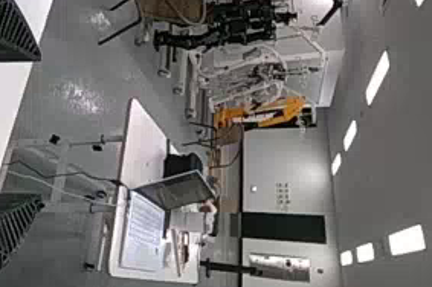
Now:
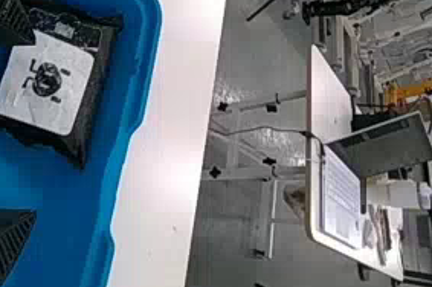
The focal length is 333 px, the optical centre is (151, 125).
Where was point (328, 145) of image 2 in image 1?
[135, 190]
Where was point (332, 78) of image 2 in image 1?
[148, 126]
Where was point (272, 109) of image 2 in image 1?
[97, 148]
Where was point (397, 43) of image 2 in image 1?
[225, 76]
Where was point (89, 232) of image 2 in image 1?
out of view
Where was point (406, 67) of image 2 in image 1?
[231, 95]
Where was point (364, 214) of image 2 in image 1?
[165, 239]
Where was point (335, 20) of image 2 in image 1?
[180, 50]
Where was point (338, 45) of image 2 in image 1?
[181, 71]
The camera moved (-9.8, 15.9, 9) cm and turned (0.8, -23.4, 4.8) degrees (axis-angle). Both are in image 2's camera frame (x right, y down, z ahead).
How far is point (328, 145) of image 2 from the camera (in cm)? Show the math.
In image 1: (135, 190)
Lens distortion: small
Corrected for the turn = (135, 190) rotated by (-0.8, 23.4, -4.8) degrees = (283, 195)
Disparity in y = 195 - 145 = 50 px
Pixels from centre = 195 - 125 = 70 px
Depth = (focal length * move down - pixels from centre * move ahead) / disparity = (333 * 15.9 - 70 * 9) / 50 = (5294.7 - 630) / 50 = 4664.7 / 50 = 93.3 cm
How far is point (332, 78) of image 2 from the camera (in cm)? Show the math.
In image 1: (148, 126)
Lens distortion: small
Corrected for the turn = (148, 126) rotated by (-0.8, 23.4, -4.8) degrees = (292, 125)
Disparity in y = 125 - 78 = 47 px
Pixels from centre = 125 - 125 = 0 px
Depth = (focal length * move down - pixels from centre * move ahead) / disparity = (333 * 15.9 - 0 * 9) / 47 = (5294.7 - 0) / 47 = 5294.7 / 47 = 112.7 cm
